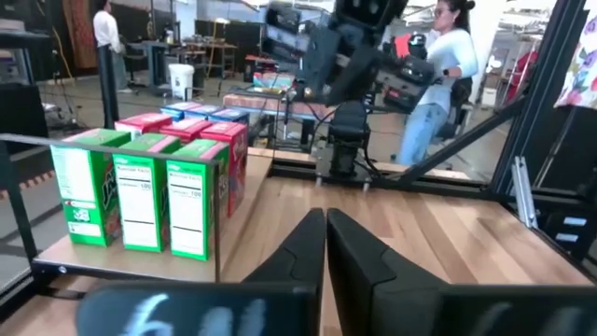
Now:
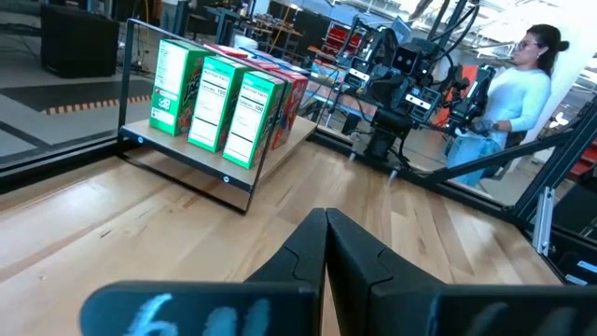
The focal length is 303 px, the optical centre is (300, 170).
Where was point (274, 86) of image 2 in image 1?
[206, 165]
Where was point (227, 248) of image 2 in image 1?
out of view
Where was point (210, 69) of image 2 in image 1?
[123, 164]
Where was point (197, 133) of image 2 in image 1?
[132, 237]
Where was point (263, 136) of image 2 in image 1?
[211, 220]
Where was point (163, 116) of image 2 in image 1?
[85, 228]
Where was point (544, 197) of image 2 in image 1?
[516, 167]
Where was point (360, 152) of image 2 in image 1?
[326, 174]
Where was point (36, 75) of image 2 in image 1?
out of view
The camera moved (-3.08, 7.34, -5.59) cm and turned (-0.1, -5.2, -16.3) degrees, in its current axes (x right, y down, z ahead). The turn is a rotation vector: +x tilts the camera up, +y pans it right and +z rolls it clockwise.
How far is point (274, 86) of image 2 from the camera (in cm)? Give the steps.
Same point in image 1: (206, 165)
Lens distortion: small
Corrected for the turn = (206, 165) rotated by (0.1, 5.2, 16.3) degrees = (240, 143)
Parallax in y = 143 − 86 = 57 px
Pixels from centre = 143 − 170 = -27 px
Depth = (focal length × move down − pixels from centre × move ahead) ÷ parallax = (303 × 7.34 − (-27) × (-5.59)) ÷ 57 = (2224.02 − 150.93) ÷ 57 = 2073.09 ÷ 57 = 36.4 cm
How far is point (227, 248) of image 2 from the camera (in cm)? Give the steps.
Same point in image 1: out of view, so can't triangulate
Estimated depth ≈ 32.9 cm
